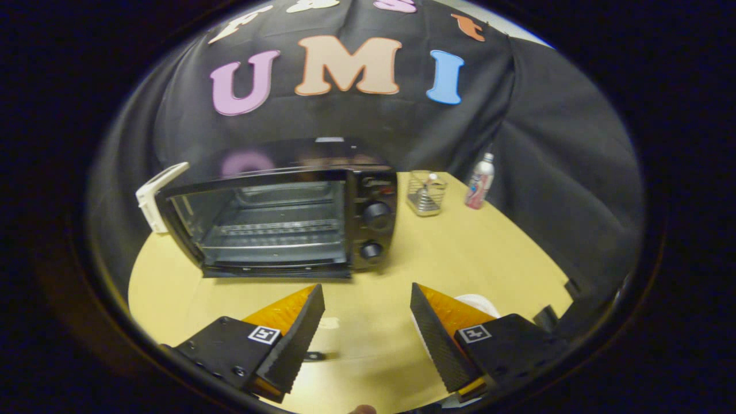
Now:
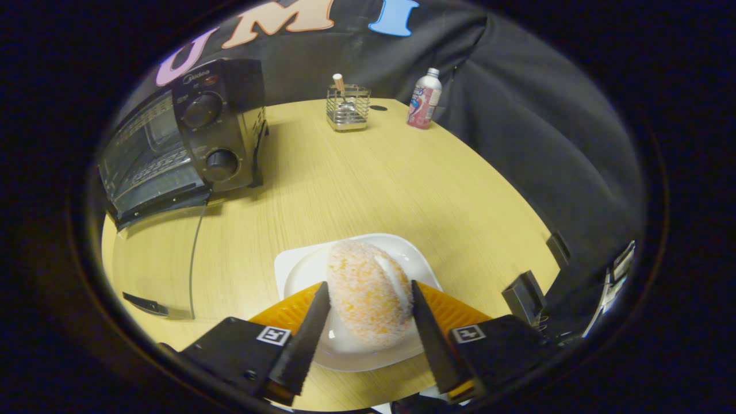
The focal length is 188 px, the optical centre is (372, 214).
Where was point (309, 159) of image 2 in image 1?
[409, 242]
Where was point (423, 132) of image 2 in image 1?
[477, 212]
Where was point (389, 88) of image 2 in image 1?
[444, 162]
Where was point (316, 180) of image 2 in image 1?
[420, 260]
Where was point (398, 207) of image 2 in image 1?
[474, 278]
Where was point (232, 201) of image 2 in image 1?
[361, 273]
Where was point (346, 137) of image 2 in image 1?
[427, 221]
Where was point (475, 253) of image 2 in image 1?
[517, 303]
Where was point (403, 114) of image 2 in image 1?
[461, 194]
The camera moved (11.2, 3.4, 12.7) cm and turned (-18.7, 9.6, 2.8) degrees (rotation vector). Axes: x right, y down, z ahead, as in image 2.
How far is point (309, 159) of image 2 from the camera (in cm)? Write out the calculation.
In image 1: (409, 242)
Lens distortion: too large to triangulate
Depth ≈ 27.2 cm
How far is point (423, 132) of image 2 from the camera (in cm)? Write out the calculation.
In image 1: (477, 212)
Lens distortion: too large to triangulate
Depth ≈ 41.6 cm
